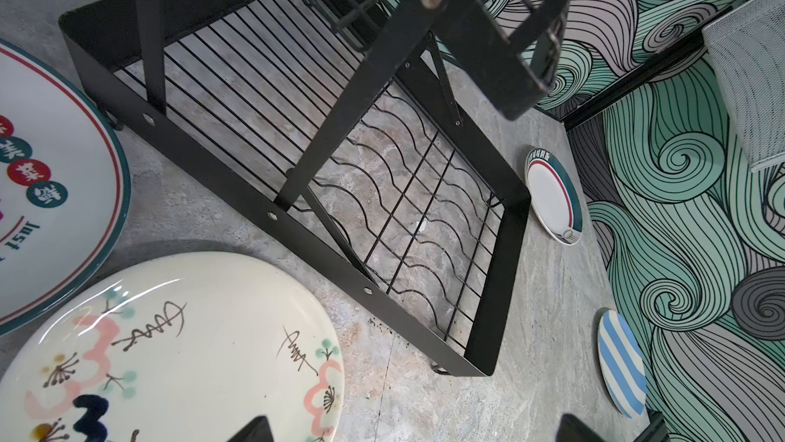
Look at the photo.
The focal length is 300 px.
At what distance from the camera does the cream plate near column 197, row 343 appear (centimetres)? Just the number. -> 22.5
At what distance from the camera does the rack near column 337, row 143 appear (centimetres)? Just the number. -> 15.8
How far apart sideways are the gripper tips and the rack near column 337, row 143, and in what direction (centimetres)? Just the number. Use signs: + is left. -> +3.9
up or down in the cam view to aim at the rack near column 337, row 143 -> up
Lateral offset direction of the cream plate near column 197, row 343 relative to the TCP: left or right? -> left
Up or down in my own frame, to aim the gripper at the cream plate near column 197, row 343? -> down
